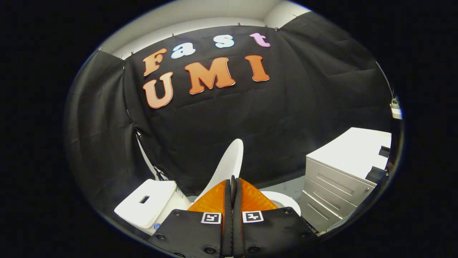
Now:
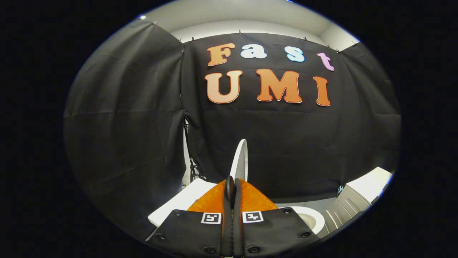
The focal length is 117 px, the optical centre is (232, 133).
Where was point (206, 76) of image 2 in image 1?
[143, 86]
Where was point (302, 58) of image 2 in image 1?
[231, 43]
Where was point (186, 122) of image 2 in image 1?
[138, 133]
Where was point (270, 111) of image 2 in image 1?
[206, 101]
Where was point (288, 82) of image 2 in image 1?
[217, 69]
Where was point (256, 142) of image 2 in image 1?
[202, 134]
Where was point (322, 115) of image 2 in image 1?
[263, 90]
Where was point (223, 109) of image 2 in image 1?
[163, 112]
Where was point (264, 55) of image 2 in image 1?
[193, 50]
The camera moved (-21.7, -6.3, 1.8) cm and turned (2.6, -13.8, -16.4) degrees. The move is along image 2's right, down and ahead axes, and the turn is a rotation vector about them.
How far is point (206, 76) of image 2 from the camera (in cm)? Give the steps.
Same point in image 1: (143, 86)
Lens distortion: too large to triangulate
Depth by eye ≈ 98.7 cm
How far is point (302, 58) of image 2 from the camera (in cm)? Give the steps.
Same point in image 1: (231, 43)
Lens distortion: too large to triangulate
Depth by eye ≈ 72.8 cm
